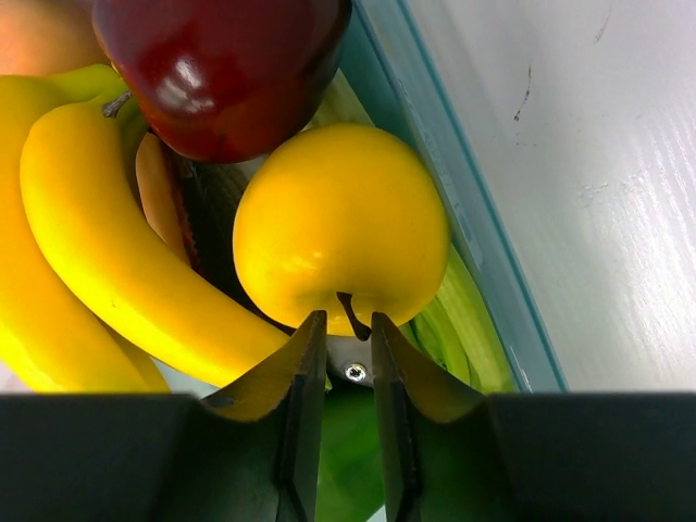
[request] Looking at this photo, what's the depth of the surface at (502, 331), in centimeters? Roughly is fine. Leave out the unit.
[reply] 21
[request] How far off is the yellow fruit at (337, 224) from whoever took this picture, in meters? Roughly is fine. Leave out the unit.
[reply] 0.14
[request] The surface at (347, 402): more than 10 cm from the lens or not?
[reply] yes
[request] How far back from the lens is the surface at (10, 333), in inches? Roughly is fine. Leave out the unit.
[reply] 6
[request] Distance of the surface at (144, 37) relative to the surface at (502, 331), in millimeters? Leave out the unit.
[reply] 192
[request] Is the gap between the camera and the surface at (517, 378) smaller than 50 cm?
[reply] yes
